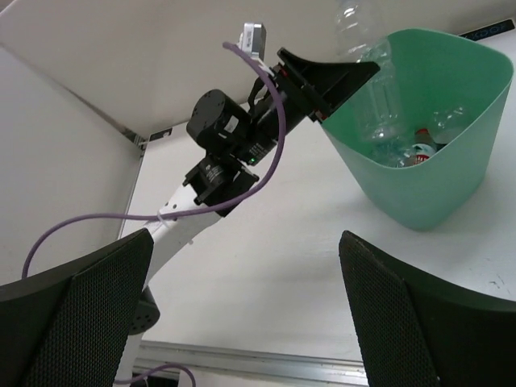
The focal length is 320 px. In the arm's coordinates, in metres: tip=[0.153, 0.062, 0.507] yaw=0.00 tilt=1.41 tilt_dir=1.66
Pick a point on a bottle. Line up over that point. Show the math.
Bottle: at (363, 42)
Spot straight below the gripper: (398, 333)
Offset right in the picture ≈ 0.065 m (measured parallel to the ground, though from here the point appears left of the landing spot)
Offset up in the picture ≈ 0.304 m
Picture right, in the arm's axes = (cos(yaw), sin(yaw)) = (cos(0.00), sin(0.00)) = (1.000, 0.000)
Picture up, in the arm's axes = (-sin(yaw), cos(yaw)) = (0.000, 1.000)
Move = offset right × picture right + offset up × picture up = 0.065 × (1.000, 0.000) + 0.304 × (0.000, 1.000) = (0.065, 0.304) m
Target = tip + move = (0.153, 0.062) + (0.065, 0.304) = (0.218, 0.366) m
Distance to move = √(0.065² + 0.304²) = 0.311 m
Lined up already (within 0.02 m)? 0.311 ≥ 0.02, so no
